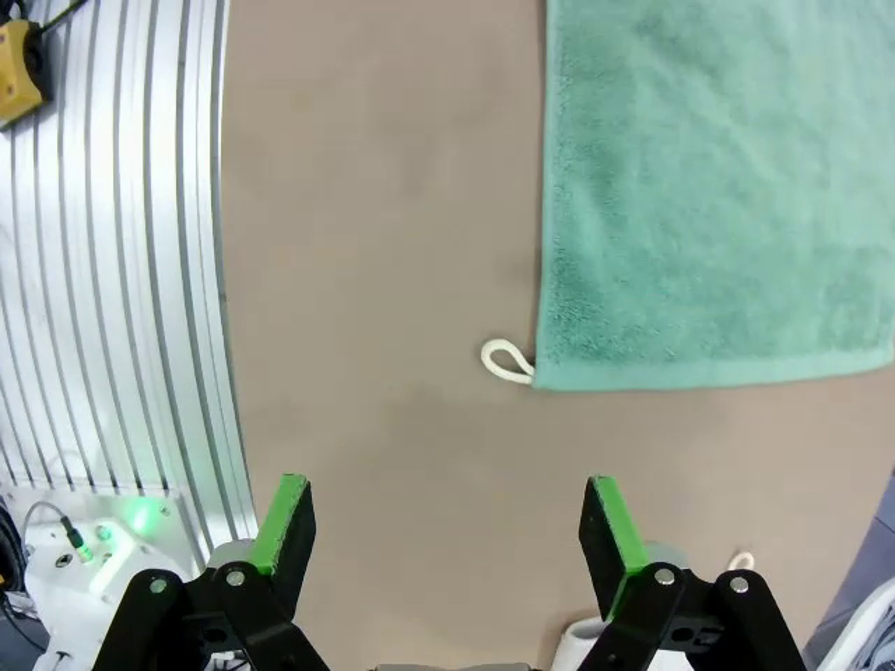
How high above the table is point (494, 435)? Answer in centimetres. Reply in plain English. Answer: Measured up from the table, point (494, 435) is at 0.0 centimeters.
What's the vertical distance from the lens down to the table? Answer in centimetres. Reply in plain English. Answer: The lens's height over the table is 25.1 centimeters.
